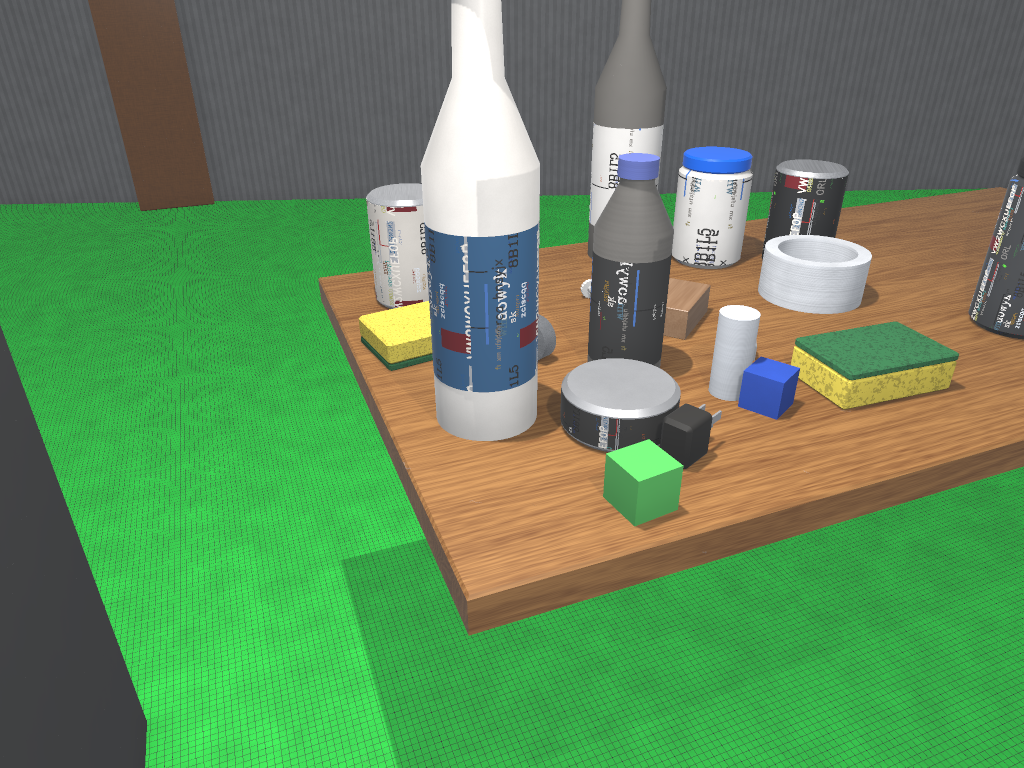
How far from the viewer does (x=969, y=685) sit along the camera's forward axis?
1067mm

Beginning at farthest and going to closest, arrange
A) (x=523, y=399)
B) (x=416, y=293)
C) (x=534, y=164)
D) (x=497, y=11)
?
(x=416, y=293)
(x=523, y=399)
(x=534, y=164)
(x=497, y=11)

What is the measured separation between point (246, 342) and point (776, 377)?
1812 millimetres

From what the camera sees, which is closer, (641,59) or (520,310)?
(520,310)

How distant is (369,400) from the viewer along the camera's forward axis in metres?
0.61

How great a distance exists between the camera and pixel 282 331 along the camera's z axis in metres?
2.15

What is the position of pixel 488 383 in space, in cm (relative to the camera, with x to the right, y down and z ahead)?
(-1.6, 0.0, 50.6)

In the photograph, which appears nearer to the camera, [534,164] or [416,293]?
[534,164]

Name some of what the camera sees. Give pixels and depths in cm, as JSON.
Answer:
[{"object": "can", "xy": [806, 199], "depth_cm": 78.1}, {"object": "block", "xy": [685, 307], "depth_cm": 66.7}]

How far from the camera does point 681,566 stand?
17.71 inches

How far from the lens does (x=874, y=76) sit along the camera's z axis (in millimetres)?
3278

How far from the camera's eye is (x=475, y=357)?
0.50 metres

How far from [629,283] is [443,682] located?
753 millimetres

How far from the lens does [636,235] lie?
0.54 m

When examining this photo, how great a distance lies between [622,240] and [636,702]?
755 millimetres

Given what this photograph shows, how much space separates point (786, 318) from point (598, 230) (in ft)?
0.85

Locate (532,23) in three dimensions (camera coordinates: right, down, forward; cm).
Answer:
(8.6, -152.1, 312.0)

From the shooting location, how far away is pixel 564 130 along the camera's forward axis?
10.940 feet
